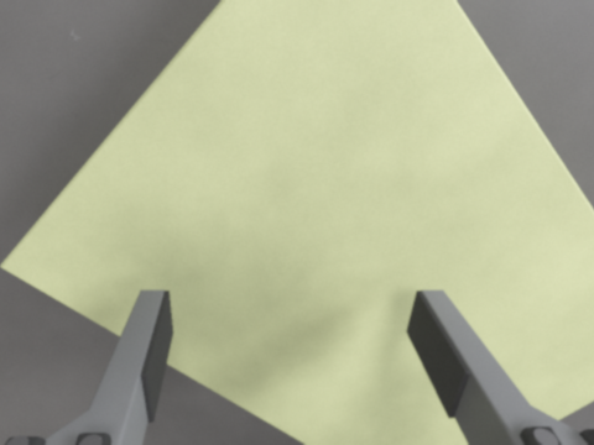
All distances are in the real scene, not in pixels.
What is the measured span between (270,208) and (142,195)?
42 millimetres

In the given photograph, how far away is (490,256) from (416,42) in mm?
86

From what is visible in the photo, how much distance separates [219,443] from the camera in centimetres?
24.1

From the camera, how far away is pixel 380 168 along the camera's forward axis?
0.451 feet

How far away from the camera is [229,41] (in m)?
0.112

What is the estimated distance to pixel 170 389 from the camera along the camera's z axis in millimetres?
214

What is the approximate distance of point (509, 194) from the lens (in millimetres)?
150

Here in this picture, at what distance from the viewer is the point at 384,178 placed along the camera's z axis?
13.9cm

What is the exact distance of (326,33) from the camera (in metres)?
0.115

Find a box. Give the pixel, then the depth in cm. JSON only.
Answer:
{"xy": [342, 221], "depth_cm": 14.5}

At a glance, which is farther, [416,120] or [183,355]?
[183,355]

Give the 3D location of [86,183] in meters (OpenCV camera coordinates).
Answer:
(-0.067, -0.012, 0.124)

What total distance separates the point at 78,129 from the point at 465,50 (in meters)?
0.132

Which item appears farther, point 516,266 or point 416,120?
point 516,266

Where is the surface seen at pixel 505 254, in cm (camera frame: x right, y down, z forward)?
(7.9, 1.2, 16.3)

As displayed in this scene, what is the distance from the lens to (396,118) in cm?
13.0

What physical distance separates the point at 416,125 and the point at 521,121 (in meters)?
0.034
